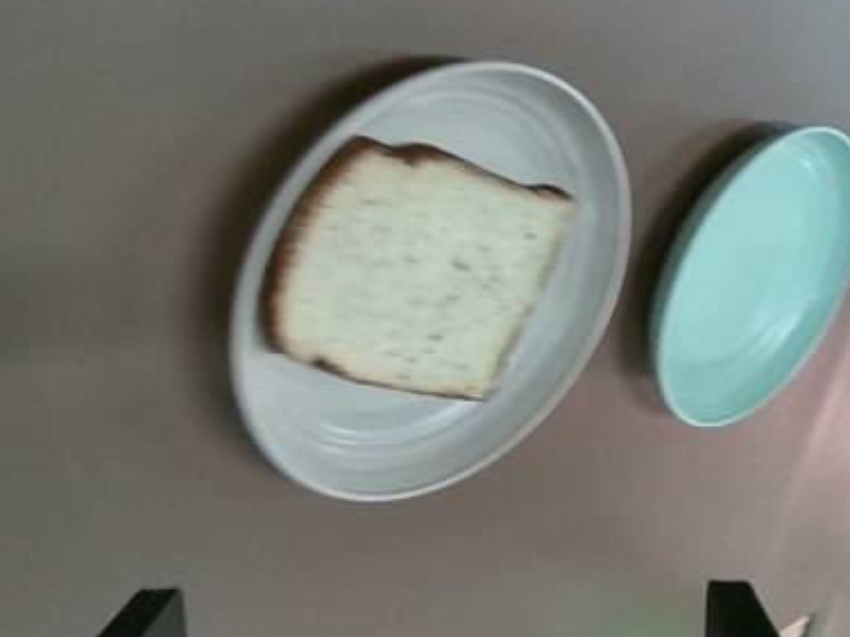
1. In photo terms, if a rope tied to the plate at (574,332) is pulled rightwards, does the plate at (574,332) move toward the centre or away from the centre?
Away from the centre
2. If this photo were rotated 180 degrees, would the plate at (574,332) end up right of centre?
No
